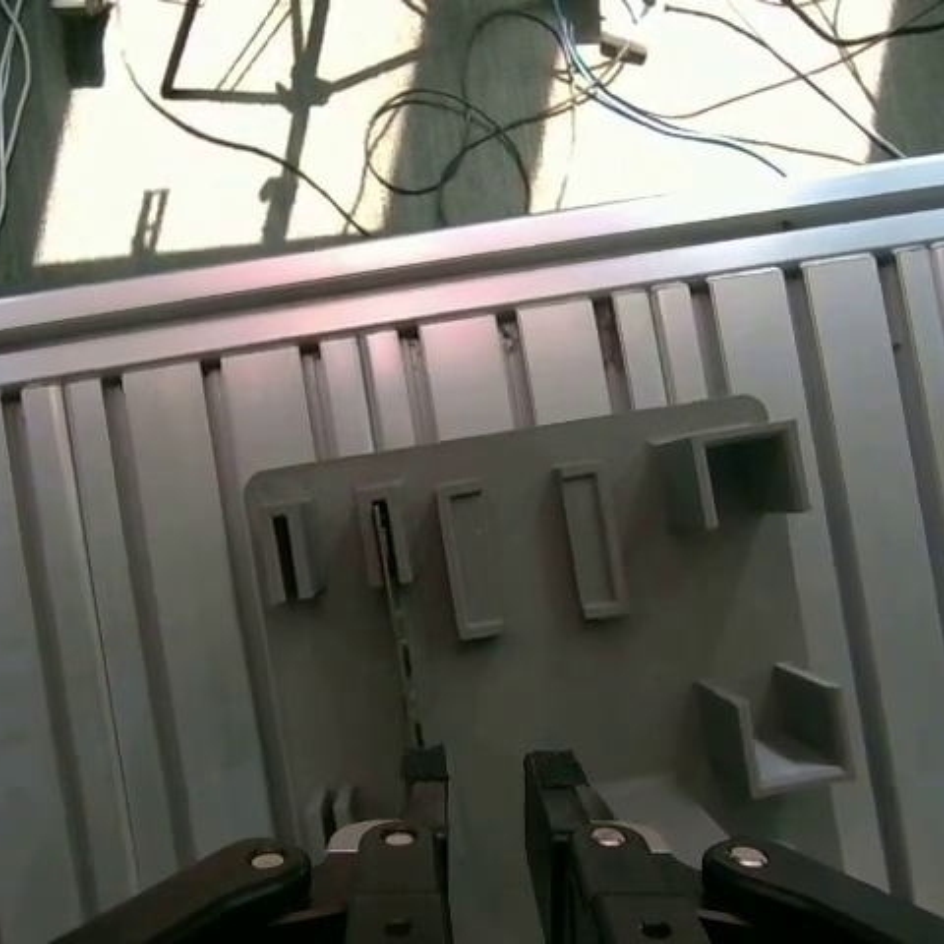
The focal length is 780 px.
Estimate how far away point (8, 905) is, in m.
0.298
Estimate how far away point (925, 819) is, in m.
0.308
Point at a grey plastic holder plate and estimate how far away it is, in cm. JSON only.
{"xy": [569, 604], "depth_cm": 30.0}
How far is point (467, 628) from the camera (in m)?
0.288
